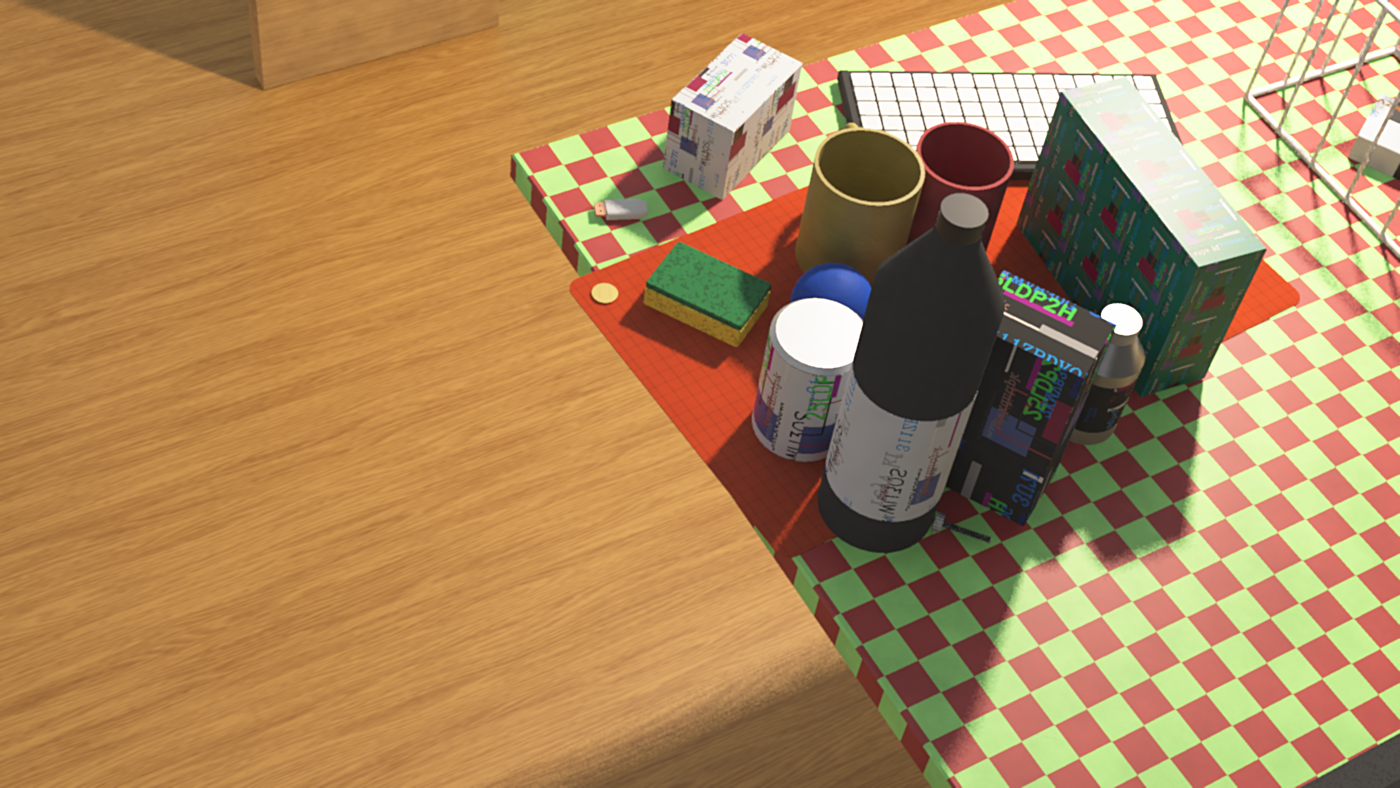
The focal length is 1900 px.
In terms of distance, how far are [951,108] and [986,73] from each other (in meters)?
0.067

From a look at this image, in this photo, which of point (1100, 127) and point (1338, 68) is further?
point (1338, 68)

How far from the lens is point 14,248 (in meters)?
2.703

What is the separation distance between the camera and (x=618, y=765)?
7.497ft

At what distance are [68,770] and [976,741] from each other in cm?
130.4

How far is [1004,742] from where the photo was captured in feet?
4.282

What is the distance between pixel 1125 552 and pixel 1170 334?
175mm

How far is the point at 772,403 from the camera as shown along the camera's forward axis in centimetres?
140.3

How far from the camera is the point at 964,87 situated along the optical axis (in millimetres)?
1714

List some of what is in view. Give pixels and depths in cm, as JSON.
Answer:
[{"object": "mug", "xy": [851, 220], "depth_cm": 149.3}, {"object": "box", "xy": [1028, 399], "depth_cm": 133.1}]

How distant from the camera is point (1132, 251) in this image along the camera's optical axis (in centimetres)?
147.7

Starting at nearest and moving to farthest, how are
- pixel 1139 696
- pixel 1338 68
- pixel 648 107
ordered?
pixel 1139 696 → pixel 1338 68 → pixel 648 107

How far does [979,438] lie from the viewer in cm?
138.4

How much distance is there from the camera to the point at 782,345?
4.481ft

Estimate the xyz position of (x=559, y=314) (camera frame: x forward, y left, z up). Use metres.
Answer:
(2.735, 0.202, 0.114)

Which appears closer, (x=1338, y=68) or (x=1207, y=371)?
(x=1207, y=371)

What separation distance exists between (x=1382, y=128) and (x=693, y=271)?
61.3cm

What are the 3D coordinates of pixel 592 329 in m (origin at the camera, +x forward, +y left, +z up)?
(2.724, 0.154, 0.092)
